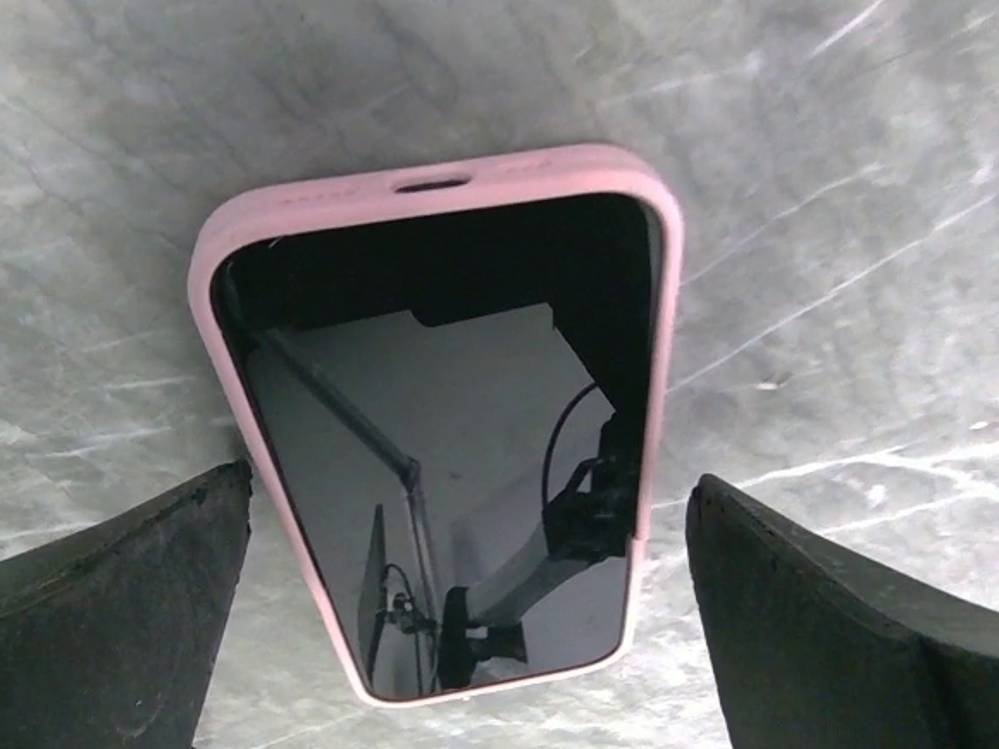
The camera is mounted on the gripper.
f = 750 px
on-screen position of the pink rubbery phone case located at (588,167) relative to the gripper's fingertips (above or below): above
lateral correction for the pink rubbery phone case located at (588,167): right
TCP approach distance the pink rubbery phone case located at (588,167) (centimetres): 1.6
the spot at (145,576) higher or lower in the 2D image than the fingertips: lower
